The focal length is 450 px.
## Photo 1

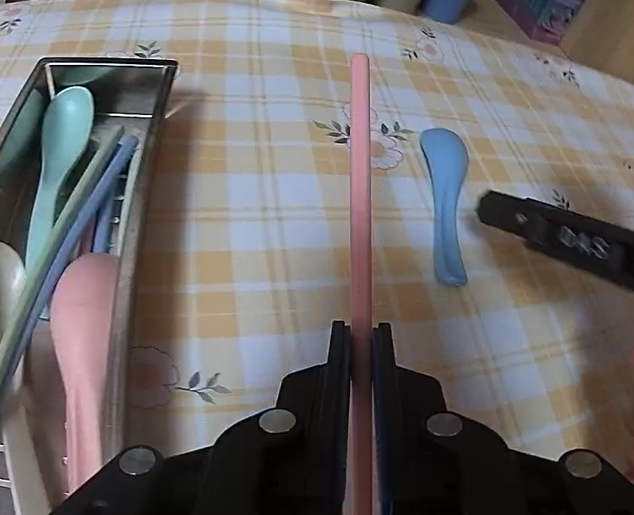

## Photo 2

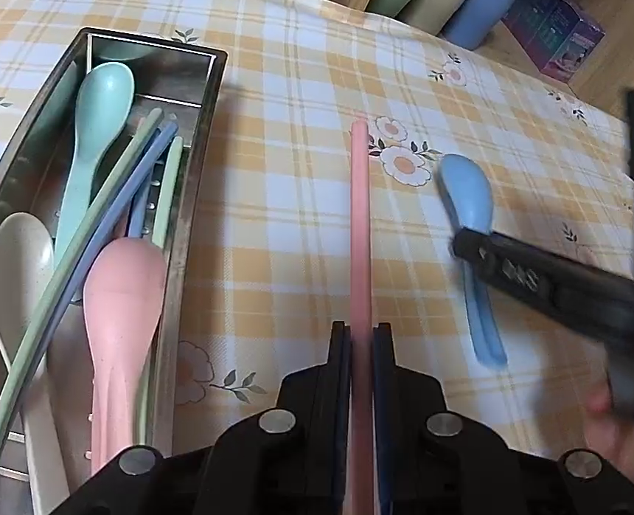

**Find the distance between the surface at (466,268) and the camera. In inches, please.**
10.7

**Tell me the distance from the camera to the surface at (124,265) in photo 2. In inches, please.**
7.0

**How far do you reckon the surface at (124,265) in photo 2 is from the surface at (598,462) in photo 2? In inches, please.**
6.9

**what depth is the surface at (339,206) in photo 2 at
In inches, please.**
10.7

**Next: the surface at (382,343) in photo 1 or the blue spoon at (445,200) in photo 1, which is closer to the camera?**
surface at (382,343) in photo 1

